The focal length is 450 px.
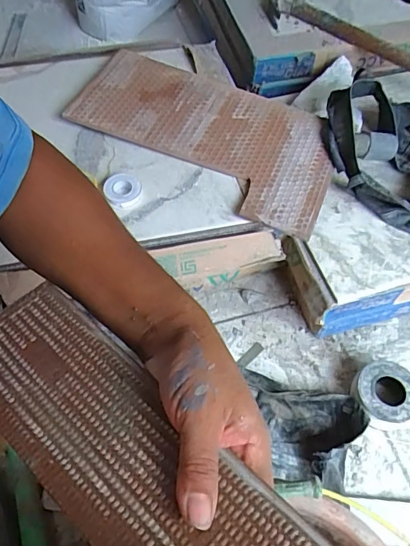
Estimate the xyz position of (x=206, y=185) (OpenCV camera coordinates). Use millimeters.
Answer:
(2, -125, 649)

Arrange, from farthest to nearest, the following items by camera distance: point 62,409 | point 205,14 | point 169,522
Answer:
point 205,14, point 62,409, point 169,522

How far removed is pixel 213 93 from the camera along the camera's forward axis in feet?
2.429

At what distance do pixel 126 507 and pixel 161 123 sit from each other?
570 millimetres

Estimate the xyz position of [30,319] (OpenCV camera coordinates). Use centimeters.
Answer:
(-12.6, 3.3, 32.3)

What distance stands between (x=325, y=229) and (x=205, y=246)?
17.9cm

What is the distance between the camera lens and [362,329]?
0.697m

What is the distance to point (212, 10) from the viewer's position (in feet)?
3.321

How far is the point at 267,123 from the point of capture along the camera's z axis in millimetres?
705

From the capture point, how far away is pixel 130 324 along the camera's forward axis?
319 millimetres

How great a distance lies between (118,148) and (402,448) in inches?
22.78

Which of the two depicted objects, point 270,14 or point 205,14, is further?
point 205,14

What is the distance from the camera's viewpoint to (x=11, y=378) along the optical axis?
0.295m

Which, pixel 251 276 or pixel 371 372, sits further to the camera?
pixel 251 276

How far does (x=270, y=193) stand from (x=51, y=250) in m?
0.360

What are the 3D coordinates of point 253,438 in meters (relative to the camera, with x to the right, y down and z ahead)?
(0.028, 0.096, 0.265)

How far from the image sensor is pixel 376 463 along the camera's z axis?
60.0cm

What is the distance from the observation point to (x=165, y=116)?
0.700 m

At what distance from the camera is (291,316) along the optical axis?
70.8cm

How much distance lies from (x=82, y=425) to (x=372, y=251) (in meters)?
0.487

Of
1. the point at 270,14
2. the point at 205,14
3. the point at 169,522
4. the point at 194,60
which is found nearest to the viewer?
the point at 169,522

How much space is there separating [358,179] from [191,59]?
1.260 ft

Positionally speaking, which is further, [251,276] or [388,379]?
[251,276]
